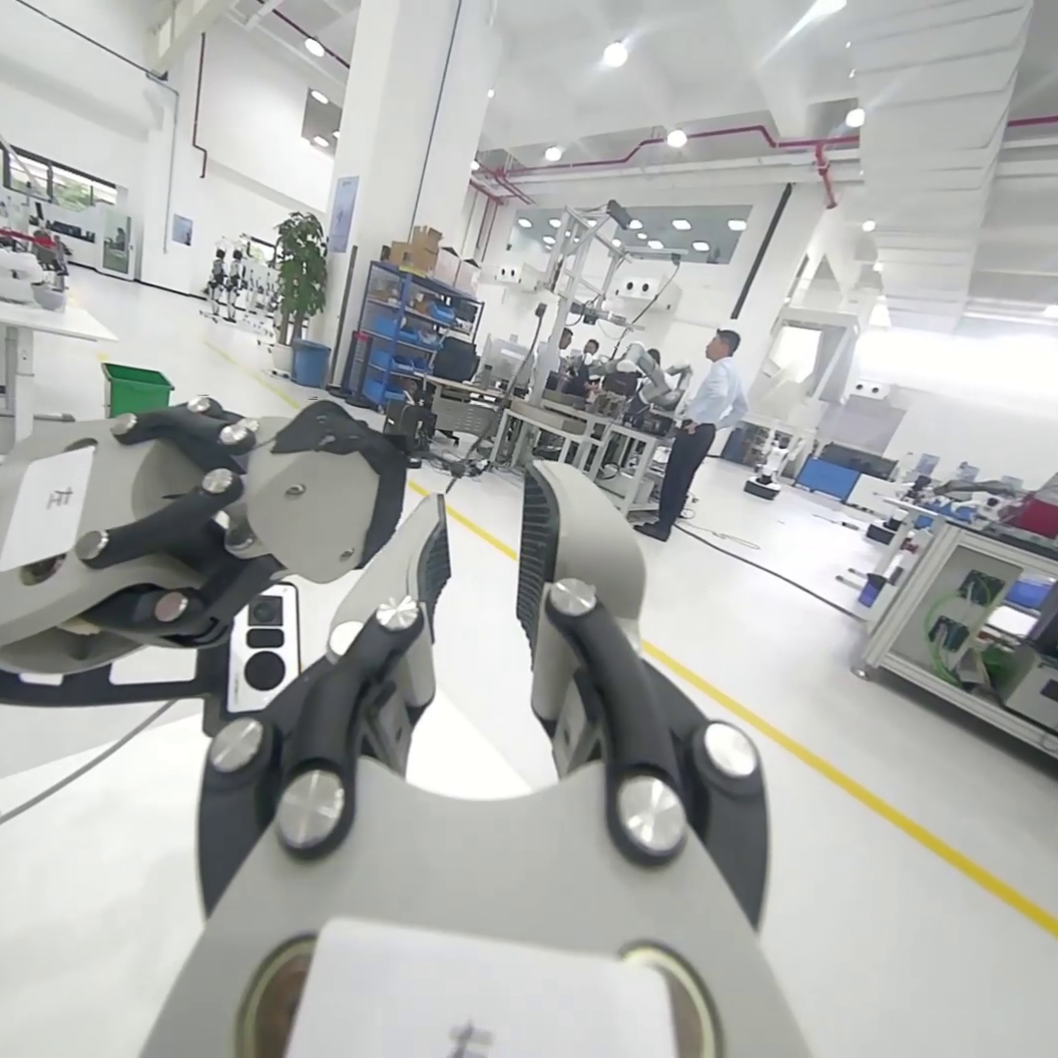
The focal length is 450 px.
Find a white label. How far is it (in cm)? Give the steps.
Location: (386, 990)
Edges: (306, 988), (665, 988)
Apparent size = 665 - 306 = 359 px
Real size: about 3.4 cm
Distance = focal length * real size / apparent size = 450 * 3.4 / 359 = 4.3 cm
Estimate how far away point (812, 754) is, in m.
1.711
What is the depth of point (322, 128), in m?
6.379
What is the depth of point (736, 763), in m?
0.063
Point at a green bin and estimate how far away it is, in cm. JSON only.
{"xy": [127, 387], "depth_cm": 205.8}
